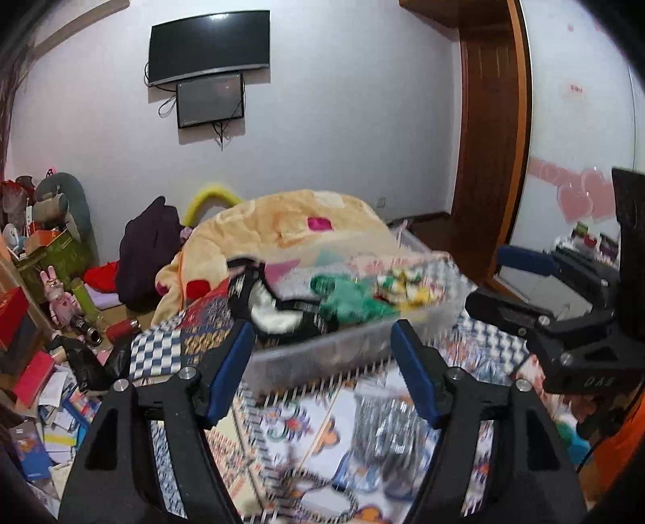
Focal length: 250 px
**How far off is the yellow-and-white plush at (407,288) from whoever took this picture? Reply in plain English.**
Around 10.9 inches.

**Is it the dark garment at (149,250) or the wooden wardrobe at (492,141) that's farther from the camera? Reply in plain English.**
The wooden wardrobe is further.

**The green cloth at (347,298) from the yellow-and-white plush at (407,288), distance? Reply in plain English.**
The distance is about 3.6 inches.

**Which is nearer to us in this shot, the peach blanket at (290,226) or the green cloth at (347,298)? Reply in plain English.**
The closer one is the green cloth.

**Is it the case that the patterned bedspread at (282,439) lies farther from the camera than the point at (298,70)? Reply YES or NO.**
NO

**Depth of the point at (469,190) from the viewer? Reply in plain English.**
Around 79.0 inches.

